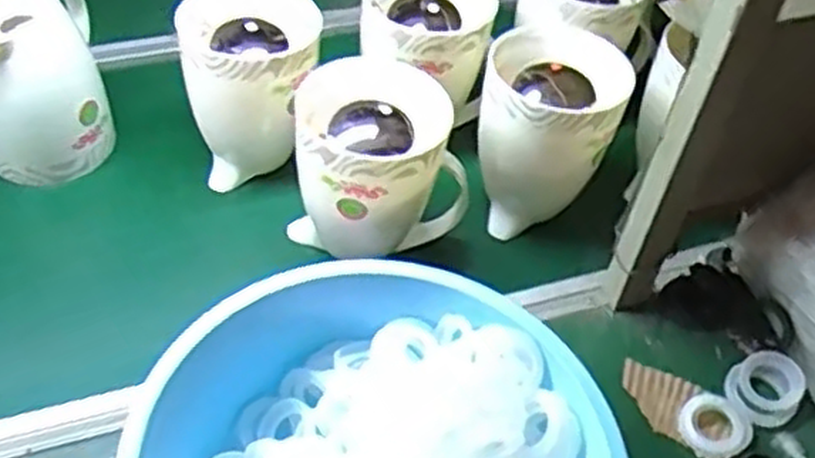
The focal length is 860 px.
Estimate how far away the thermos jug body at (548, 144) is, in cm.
96.2
